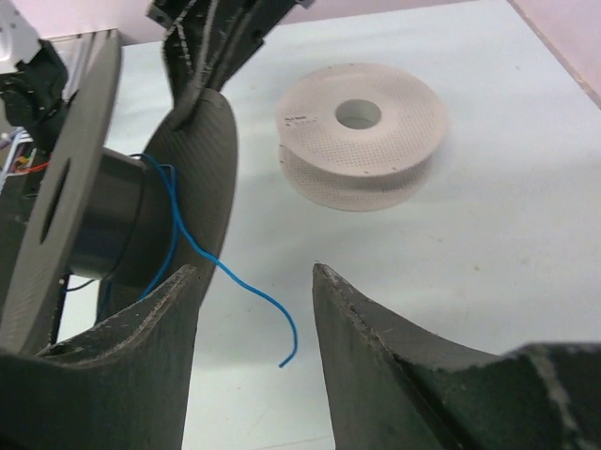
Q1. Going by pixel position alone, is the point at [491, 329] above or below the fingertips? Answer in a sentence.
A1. The point at [491, 329] appears below the fingertips in the shot.

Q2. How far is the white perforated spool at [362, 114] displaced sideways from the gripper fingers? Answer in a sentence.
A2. Seen from the wrist camera, the white perforated spool at [362, 114] is offset from the fingertips by 13 centimeters right.

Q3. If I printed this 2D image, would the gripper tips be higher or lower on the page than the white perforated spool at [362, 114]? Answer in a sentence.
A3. The gripper tips are lower in the 2D image.

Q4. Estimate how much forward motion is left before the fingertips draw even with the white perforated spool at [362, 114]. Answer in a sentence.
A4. In the gripper's forward direction, the gap from the tips to the white perforated spool at [362, 114] measures 35 centimeters.

